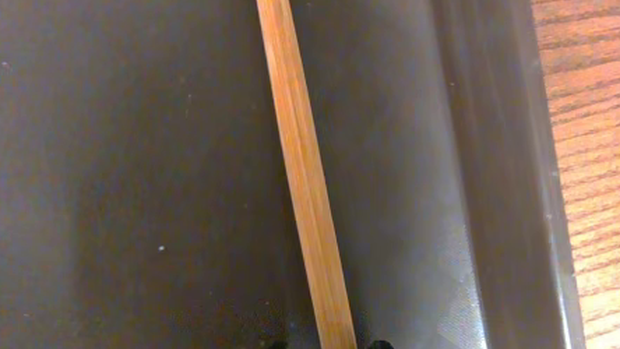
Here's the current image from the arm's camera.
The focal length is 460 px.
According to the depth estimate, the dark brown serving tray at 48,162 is 91 millimeters from the camera.
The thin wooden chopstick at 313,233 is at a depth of 93 millimeters.
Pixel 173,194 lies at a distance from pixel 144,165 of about 8 millimeters.
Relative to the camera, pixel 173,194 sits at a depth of 93 millimeters.
